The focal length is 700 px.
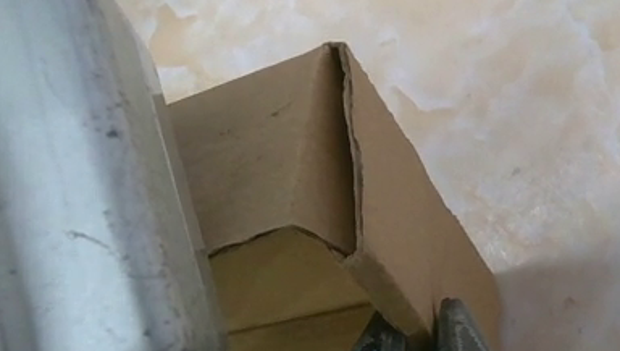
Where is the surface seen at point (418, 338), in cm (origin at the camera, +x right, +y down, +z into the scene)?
(1.9, 2.8, 11.9)

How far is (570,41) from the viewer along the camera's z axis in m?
0.199

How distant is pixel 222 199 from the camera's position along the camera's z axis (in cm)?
11.1

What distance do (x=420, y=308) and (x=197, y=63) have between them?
0.699ft

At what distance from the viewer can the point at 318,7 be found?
27.6cm

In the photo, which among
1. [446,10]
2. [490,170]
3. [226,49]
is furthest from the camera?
[226,49]

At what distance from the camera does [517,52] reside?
210mm

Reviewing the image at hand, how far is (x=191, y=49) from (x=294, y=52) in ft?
0.207

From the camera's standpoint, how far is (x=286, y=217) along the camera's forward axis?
102 mm

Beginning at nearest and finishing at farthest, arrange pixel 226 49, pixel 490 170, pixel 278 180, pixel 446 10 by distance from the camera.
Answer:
1. pixel 278 180
2. pixel 490 170
3. pixel 446 10
4. pixel 226 49

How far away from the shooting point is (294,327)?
0.193 meters

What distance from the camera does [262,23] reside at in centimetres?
29.4

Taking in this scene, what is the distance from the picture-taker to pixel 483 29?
0.725 feet

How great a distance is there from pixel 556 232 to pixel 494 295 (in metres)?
0.024

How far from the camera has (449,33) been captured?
230 mm

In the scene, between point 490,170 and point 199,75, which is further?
point 199,75

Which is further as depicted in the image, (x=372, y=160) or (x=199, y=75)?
(x=199, y=75)

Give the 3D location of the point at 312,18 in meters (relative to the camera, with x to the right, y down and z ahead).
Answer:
(0.002, -0.060, 0.276)

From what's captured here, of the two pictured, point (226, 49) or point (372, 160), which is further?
point (226, 49)

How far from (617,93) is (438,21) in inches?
2.82

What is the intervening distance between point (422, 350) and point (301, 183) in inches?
1.27

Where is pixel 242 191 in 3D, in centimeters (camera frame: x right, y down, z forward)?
(-1.0, 0.3, 11.0)

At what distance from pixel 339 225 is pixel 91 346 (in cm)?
4.5
